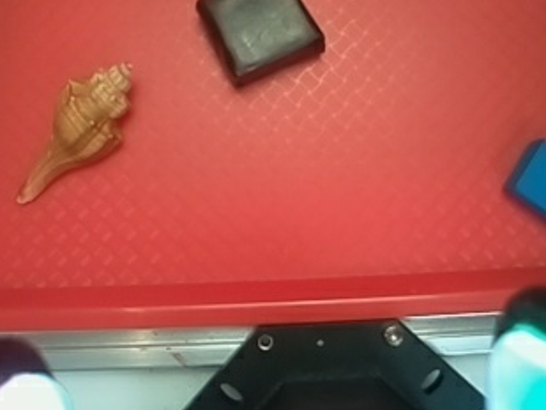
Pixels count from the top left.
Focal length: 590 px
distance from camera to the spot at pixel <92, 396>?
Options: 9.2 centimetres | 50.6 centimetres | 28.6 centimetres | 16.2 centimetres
28.6 centimetres
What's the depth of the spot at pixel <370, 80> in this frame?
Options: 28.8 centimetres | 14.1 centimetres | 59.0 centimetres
28.8 centimetres
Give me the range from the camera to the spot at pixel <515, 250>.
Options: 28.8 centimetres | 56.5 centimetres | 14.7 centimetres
28.8 centimetres
